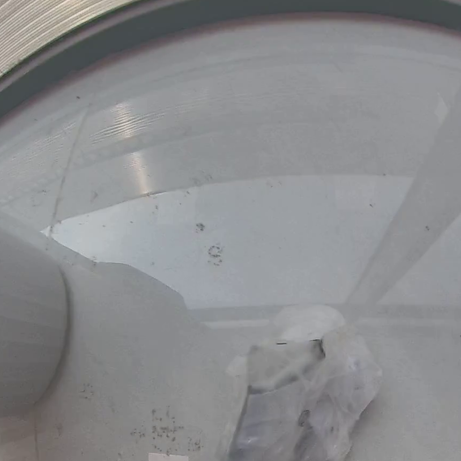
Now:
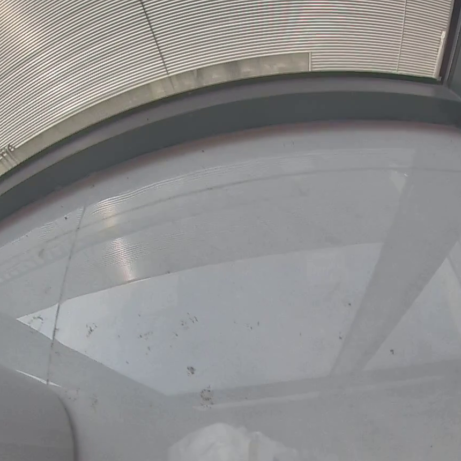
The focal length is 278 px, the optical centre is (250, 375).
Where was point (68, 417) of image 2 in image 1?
[65, 283]
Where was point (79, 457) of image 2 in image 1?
[73, 323]
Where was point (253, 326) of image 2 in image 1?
[274, 187]
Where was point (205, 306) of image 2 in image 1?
[222, 166]
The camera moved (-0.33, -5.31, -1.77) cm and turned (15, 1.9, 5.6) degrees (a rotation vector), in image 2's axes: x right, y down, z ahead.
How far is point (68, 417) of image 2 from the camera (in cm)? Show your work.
In image 1: (65, 283)
Lens distortion: too large to triangulate
Depth ≈ 25.9 cm
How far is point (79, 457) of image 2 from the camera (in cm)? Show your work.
In image 1: (73, 323)
Lens distortion: too large to triangulate
Depth ≈ 24.8 cm
